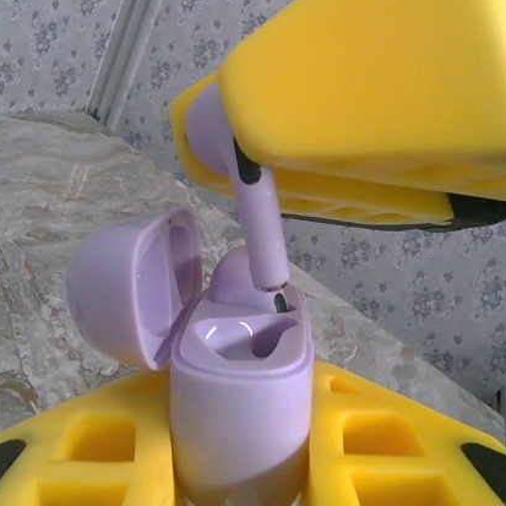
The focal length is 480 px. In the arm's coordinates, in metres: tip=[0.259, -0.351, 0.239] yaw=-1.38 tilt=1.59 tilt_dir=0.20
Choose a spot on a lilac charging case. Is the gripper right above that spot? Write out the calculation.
Lilac charging case: at (240, 408)
Spot straight below the gripper: (240, 393)
Error right in the picture ≈ -0.009 m
Error up in the picture ≈ -0.026 m
Picture right, in the arm's axes = (cos(yaw), sin(yaw)) = (cos(-1.38), sin(-1.38)) = (0.190, -0.982)
Picture up, in the arm's axes = (-sin(yaw), cos(yaw)) = (0.982, 0.190)
Move = error right × picture right + error up × picture up = -0.009 × (0.190, -0.982) + (-0.026) × (0.982, 0.190) = (-0.027, 0.004) m
New position = tip + move = (0.259, -0.351) + (-0.027, 0.004) = (0.232, -0.347) m
Distance to move = √((-0.027)² + 0.004²) = 0.027 m
Lined up (within 0.02 m)? 0.027 ≥ 0.02, so no
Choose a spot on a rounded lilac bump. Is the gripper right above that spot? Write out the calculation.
Rounded lilac bump: at (230, 276)
Spot straight below the gripper: (240, 393)
Error right in the picture ≈ -0.012 m
Error up in the picture ≈ 0.001 m
Picture right, in the arm's axes = (cos(yaw), sin(yaw)) = (cos(-1.38), sin(-1.38)) = (0.190, -0.982)
Picture up, in the arm's axes = (-sin(yaw), cos(yaw)) = (0.982, 0.190)
Move = error right × picture right + error up × picture up = -0.012 × (0.190, -0.982) + 0.001 × (0.982, 0.190) = (-0.001, 0.012) m
New position = tip + move = (0.259, -0.351) + (-0.001, 0.012) = (0.258, -0.339) m
Distance to move = √((-0.001)² + 0.012²) = 0.012 m
Lined up (within 0.02 m)? 0.012 < 0.02, so yes
